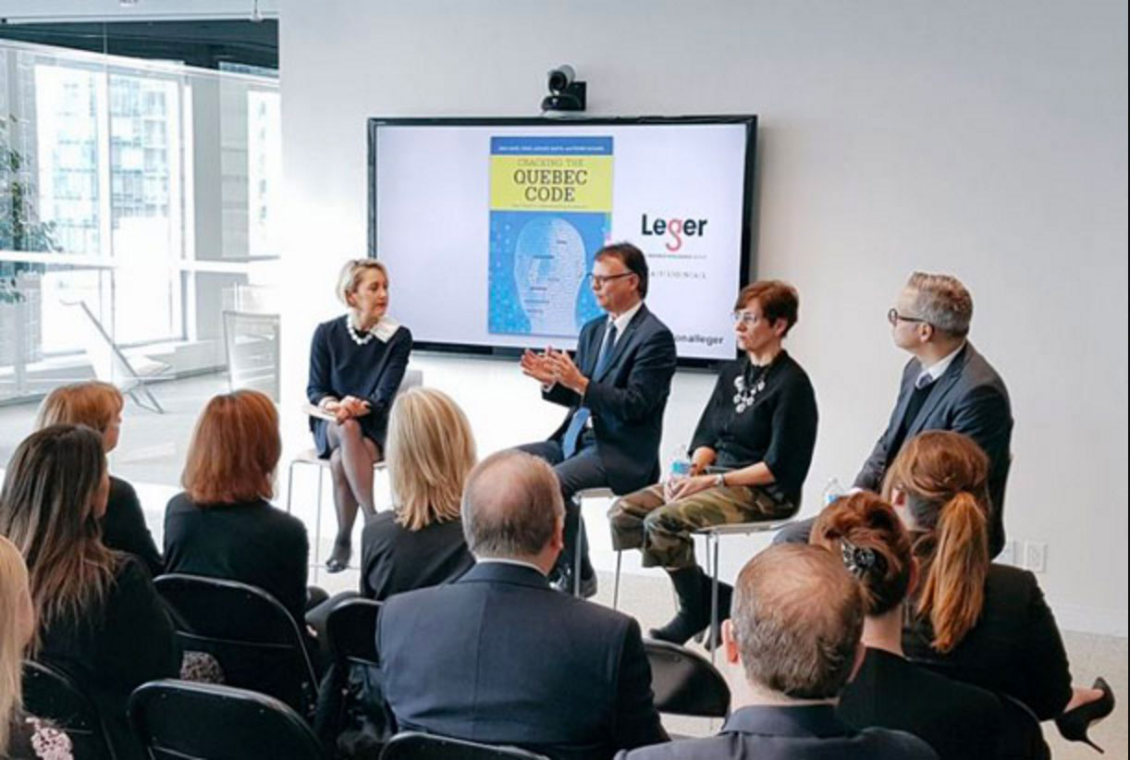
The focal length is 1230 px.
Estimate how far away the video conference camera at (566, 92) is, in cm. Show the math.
Edge pixels: (563, 64), (563, 114)
Physical span ≈ 21.3 cm
Span in pixels = 114 - 64 = 50 px
Distance from the camera = focal length · physical span / span in pixels = 1230 · 21.3 / 50 = 524.0 cm
